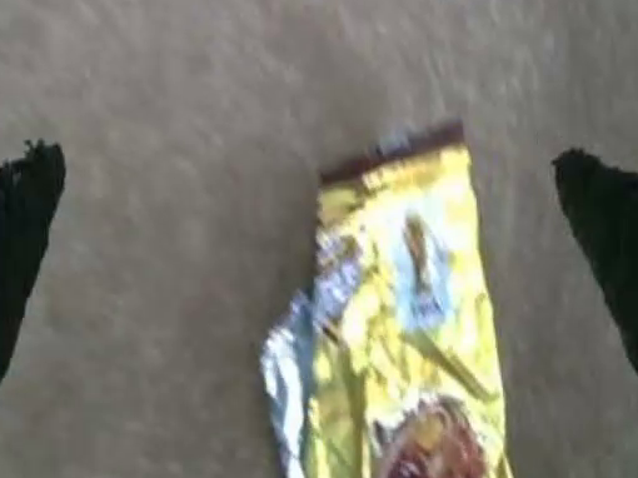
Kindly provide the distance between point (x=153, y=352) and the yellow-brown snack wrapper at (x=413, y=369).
I get 3.1 in.
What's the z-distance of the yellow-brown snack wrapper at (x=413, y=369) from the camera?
Maybe 7.4 in.
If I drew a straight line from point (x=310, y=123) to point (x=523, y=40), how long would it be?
~4.0 in
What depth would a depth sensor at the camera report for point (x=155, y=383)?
It's roughly 7.2 in from the lens.
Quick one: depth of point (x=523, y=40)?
10.2 in, roughly.
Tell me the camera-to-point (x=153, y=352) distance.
It's about 7.3 in away.
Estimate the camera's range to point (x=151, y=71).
Estimated at 7.9 in.
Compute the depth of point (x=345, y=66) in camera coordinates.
It's 9.0 in away.
